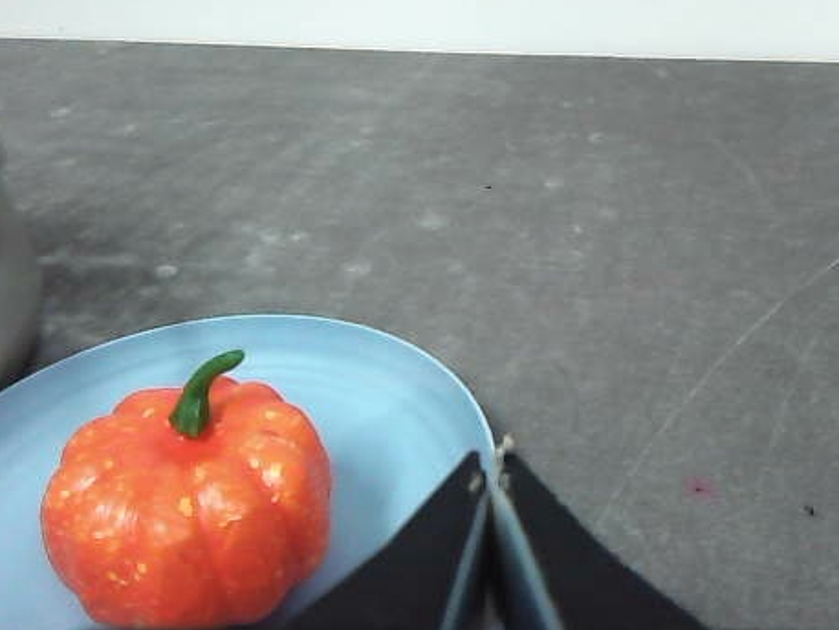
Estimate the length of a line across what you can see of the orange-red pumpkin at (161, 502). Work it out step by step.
Real size: about 7.7 cm
Edge pixels: (43, 502), (328, 502)
Apparent size = 328 - 43 = 285 px
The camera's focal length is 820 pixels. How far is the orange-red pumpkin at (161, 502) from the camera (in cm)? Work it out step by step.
Depth = focal length * real size / apparent size = 820 * 7.7 / 285 = 22.2 cm
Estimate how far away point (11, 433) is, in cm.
31.0
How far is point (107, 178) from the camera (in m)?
0.54
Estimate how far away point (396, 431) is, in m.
0.32
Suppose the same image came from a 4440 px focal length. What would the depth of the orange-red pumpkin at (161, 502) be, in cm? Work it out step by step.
Depth = focal length * real size / apparent size = 4440 * 7.7 / 285 = 120.0 cm
